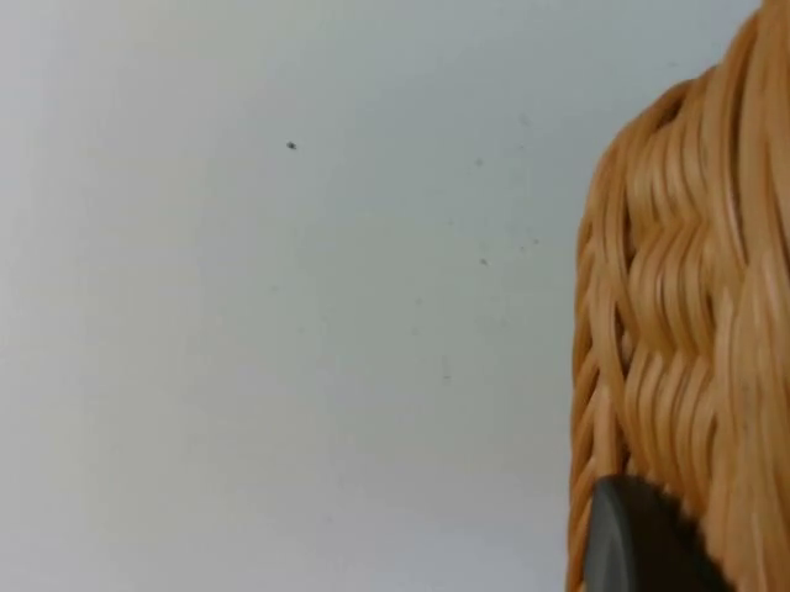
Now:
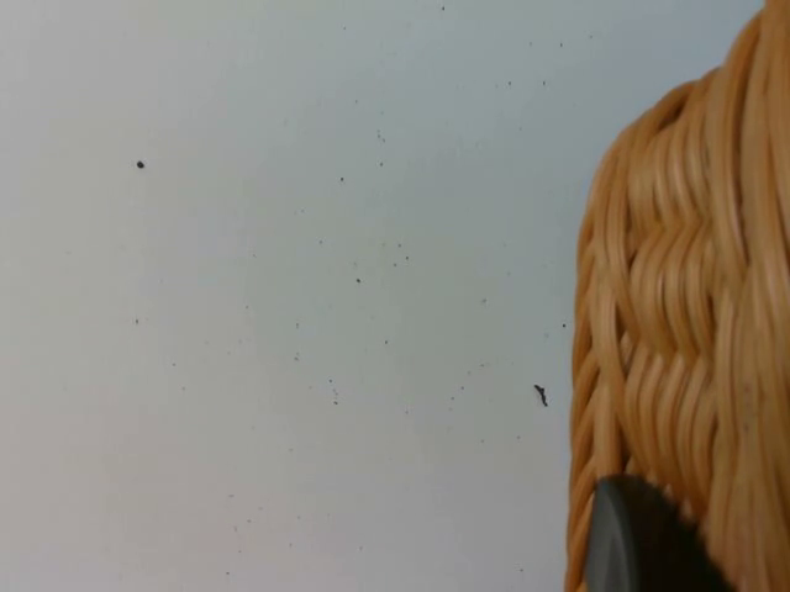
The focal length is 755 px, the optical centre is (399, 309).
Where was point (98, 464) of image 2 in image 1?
[164, 389]
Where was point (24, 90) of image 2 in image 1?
[121, 33]
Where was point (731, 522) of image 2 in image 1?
on the gripper
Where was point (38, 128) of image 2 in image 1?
[132, 71]
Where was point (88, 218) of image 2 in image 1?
[171, 160]
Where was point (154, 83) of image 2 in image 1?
[243, 31]
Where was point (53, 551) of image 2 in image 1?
[118, 464]
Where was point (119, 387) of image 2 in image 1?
[188, 321]
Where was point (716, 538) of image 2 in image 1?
on the gripper
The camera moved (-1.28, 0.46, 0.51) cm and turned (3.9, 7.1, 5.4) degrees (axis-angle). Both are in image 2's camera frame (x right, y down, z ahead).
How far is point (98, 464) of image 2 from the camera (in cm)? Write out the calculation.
Same point in image 1: (164, 389)
Lens distortion: small
With the camera's turn undone = (164, 389) rotated by (-3.9, -7.1, -5.4) degrees = (65, 474)
Parallax in x = 65 - 98 = -33 px
Pixels from centre = 65 - 399 = -334 px
Depth = (focal length · move right - pixels from centre · move ahead) / parallax = (755 · (-1.28) - (-334) · 0.51) / (-33) = (-966.4 - (-170.34)) / (-33) = -796.06 / (-33) = 24.1 cm
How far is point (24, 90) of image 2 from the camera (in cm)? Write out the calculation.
Same point in image 1: (121, 33)
Lens distortion: small
With the camera's turn undone = (121, 33) rotated by (-3.9, -7.1, -5.4) degrees = (-7, 109)
Parallax in x = -7 - 24 = -31 px
Pixels from centre = -7 - 399 = -406 px
Depth = (focal length · move right - pixels from centre · move ahead) / parallax = (755 · (-1.28) - (-406) · 0.51) / (-31) = (-966.4 - (-207.06)) / (-31) = -759.34 / (-31) = 24.5 cm
